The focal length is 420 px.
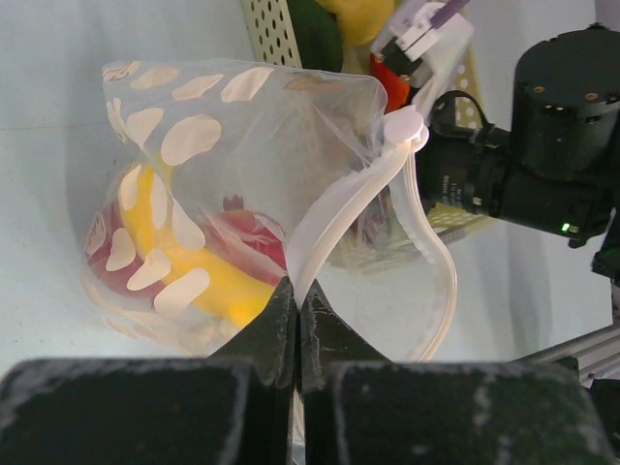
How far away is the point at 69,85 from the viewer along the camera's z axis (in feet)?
1.046

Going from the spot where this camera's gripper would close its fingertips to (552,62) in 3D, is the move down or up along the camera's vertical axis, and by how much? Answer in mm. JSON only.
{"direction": "up", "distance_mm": 106}

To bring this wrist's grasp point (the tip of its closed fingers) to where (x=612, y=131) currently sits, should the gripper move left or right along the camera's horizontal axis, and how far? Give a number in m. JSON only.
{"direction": "right", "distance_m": 0.153}

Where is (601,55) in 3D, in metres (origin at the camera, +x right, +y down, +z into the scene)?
(0.144, -0.087, 0.206)

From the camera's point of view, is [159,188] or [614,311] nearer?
[159,188]

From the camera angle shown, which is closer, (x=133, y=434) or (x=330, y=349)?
(x=133, y=434)

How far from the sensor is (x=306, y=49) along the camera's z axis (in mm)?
361

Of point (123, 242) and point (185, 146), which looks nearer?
point (185, 146)

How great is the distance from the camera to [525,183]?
25.9cm

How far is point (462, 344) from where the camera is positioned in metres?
0.529

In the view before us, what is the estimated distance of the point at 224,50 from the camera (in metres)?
0.379

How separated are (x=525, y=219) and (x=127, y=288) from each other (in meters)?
0.257

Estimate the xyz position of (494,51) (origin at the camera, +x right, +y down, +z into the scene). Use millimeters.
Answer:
(251, -246, 567)

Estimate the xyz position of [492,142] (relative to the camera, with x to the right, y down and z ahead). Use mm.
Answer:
(119, -58, 272)

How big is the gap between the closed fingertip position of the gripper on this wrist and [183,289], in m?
0.115

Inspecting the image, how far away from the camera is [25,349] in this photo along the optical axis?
11.90 inches

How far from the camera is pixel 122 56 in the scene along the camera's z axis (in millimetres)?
337

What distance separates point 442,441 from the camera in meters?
0.030

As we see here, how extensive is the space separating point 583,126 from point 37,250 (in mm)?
360

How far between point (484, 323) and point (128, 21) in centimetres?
52.5

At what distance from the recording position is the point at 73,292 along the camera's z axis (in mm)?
318

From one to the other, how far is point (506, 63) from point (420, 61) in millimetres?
402

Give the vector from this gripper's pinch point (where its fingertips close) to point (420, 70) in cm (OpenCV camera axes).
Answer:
(7.2, -12.0, 10.9)

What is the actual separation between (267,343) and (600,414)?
1.852ft

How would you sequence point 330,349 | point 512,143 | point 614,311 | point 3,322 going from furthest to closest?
point 614,311 > point 3,322 > point 512,143 > point 330,349

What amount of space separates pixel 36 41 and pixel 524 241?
607mm

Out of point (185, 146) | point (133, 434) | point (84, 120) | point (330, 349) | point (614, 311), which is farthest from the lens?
point (614, 311)
